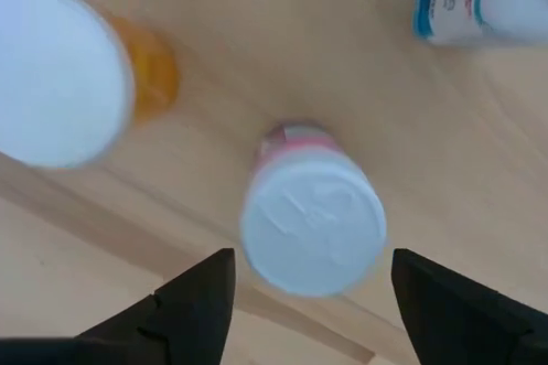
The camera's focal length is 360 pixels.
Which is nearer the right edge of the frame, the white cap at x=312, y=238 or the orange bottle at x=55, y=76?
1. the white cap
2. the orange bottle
1
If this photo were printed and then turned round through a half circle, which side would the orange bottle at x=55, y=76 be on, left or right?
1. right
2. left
1
